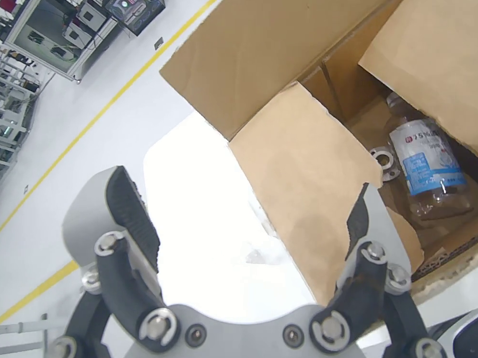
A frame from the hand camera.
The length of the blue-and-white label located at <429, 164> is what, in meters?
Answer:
~0.088 m
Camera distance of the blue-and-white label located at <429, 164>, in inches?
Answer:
~10.7 in
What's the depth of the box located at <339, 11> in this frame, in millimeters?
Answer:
~231 mm
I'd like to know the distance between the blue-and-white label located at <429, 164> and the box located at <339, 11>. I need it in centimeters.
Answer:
~20.6 cm
